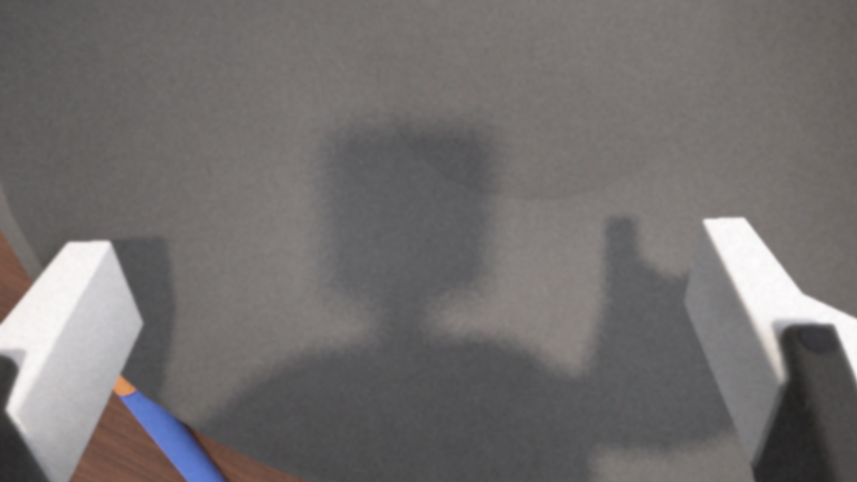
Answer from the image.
Does the pen appear on the left or right relative to the tool tip?
left
What's the lateral misalignment of the bowl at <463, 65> relative to the jaws (centimeters)? Digits only. Count right as positive.
1.0
how much further does the gripper need to advance to be level with the pen
Use centimeters. Digits only.
5.1
Gripper needs to go left or right to reach the point at <344, 340>?
left
How far does the hand need to go straight ahead to be even with the bowl (centimeters)? Digits only.
4.9
How deep is the point at <344, 340> relative to the fingertips, in the gripper's pointing direction (centimeters)? Digits only.
2.7
